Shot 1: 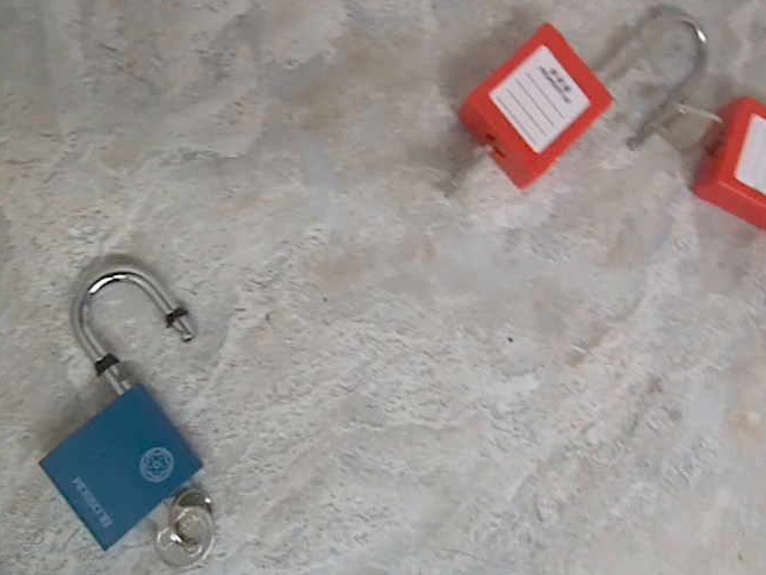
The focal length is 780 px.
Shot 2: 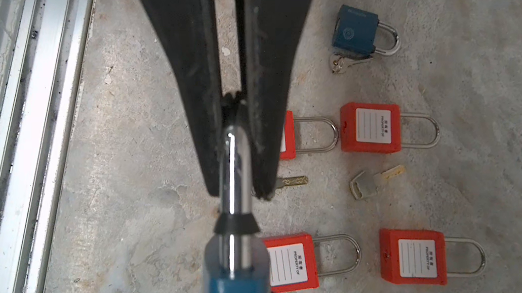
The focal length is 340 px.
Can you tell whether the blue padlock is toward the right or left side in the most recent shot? Right.
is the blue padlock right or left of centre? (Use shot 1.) Left.
